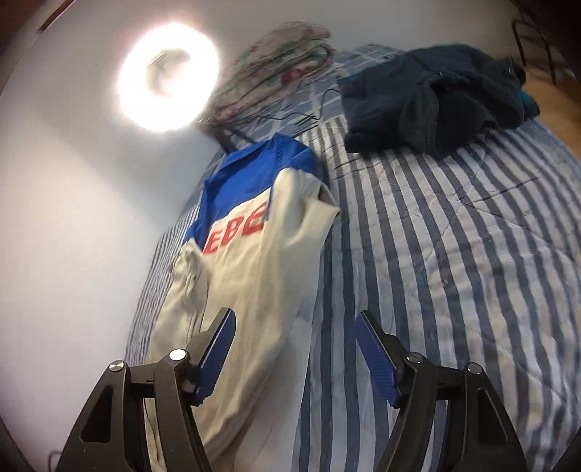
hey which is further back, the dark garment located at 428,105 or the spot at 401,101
Looks like the spot at 401,101.
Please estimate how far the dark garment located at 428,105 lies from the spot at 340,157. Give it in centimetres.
I'd say 16 cm.
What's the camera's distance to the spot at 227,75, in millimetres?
780 mm.
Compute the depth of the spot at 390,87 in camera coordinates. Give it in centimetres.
The camera is 23 cm from the spot at 390,87.
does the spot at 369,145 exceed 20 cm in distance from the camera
yes
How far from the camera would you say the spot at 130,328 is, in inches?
About 21 in.
